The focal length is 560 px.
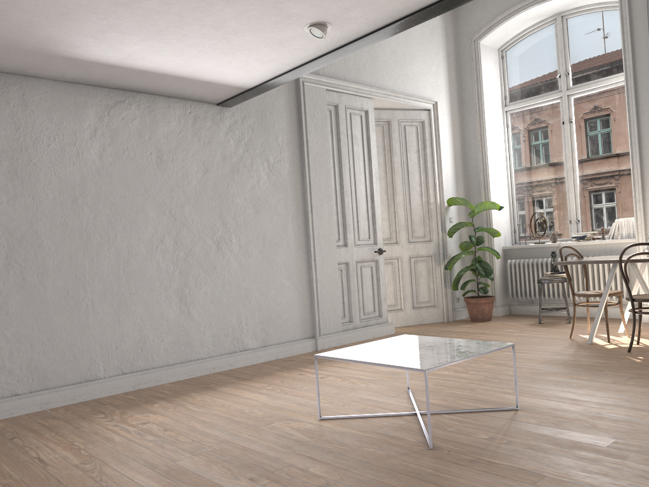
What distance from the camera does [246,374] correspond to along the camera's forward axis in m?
4.89

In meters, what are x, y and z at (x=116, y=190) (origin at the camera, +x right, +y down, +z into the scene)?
(-1.69, -0.47, 4.58)

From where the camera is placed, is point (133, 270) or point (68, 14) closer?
point (68, 14)

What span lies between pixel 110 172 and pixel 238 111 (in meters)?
1.43

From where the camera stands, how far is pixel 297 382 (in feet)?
14.6

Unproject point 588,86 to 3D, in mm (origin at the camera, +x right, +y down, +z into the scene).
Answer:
(3314, -2030, 7056)

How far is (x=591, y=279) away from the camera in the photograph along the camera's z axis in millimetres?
6769

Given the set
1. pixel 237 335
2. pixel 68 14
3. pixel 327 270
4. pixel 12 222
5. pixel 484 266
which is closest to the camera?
pixel 68 14

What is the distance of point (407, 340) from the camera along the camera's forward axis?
12.1 ft

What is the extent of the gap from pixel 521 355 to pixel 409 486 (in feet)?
9.52

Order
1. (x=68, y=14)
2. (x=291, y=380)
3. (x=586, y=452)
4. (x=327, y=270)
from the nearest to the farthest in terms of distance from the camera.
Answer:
(x=586, y=452) < (x=68, y=14) < (x=291, y=380) < (x=327, y=270)

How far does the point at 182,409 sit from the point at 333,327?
248 cm

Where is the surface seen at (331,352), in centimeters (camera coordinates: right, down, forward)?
(4, 64, 343)

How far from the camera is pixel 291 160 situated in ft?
19.1

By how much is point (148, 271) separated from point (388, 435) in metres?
2.62

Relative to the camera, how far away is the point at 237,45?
12.6 feet

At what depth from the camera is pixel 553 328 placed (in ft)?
20.5

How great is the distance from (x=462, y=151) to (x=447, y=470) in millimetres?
6033

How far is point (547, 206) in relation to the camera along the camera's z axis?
7.57 metres

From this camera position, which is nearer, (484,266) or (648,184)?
(648,184)

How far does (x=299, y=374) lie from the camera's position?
4745 millimetres

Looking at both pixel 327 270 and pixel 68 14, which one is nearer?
pixel 68 14

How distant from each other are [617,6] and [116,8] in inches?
242
